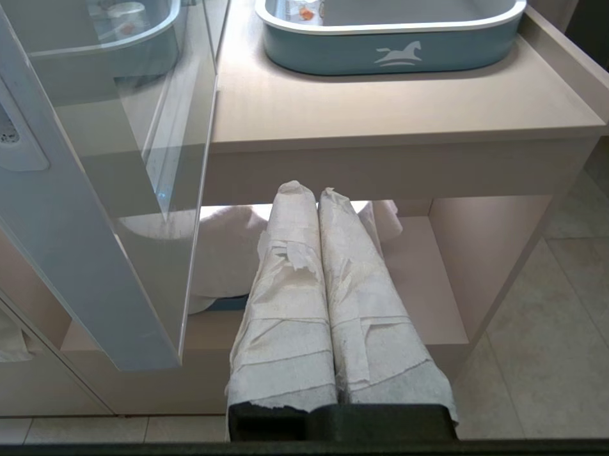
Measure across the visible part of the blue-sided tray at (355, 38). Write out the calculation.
Real size ≈ 31.7 cm
Edges: (262, 38), (515, 38)
Apparent size = 515 - 262 = 253 px
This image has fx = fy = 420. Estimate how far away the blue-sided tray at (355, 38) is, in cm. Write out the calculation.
Distance from the camera = focal length × real size / apparent size = 420 × 31.7 / 253 = 52.6 cm
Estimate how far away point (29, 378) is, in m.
0.923
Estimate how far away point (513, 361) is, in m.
1.171
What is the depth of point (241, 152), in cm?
45.7
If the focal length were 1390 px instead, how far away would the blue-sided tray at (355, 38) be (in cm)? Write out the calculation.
Distance from the camera = focal length × real size / apparent size = 1390 × 31.7 / 253 = 174.2 cm
